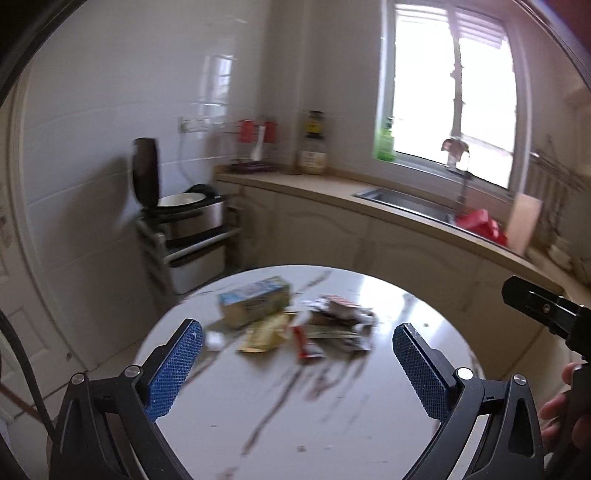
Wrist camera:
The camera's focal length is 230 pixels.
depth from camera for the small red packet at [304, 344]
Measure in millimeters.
The depth is 342 mm.
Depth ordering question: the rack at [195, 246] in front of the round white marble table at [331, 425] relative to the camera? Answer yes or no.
no
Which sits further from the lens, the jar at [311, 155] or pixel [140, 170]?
Probably the jar at [311, 155].
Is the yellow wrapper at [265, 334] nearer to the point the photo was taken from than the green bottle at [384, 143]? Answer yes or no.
yes
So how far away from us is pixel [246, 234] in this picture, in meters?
Depth: 1.273 m.
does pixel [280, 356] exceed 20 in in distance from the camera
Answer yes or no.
no
